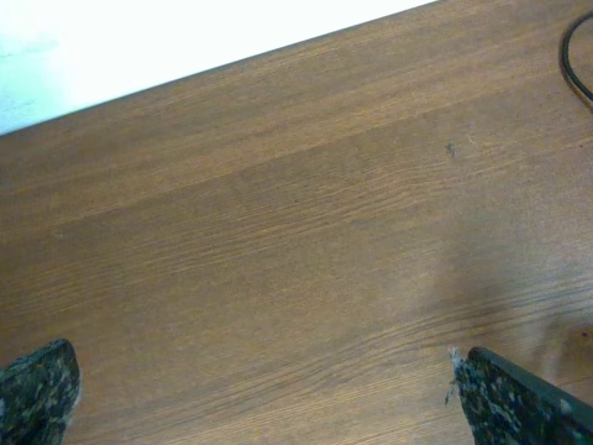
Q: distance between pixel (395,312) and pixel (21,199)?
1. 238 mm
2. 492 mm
2
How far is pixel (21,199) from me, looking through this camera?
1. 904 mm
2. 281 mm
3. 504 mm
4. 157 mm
3
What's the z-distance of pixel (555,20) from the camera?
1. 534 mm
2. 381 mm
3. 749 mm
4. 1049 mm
1
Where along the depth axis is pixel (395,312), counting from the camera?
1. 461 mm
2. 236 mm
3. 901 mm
1
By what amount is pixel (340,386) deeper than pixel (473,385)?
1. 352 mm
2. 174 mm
1
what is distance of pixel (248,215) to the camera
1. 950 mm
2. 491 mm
2
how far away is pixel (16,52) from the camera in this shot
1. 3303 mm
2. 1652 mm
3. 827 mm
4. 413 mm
4
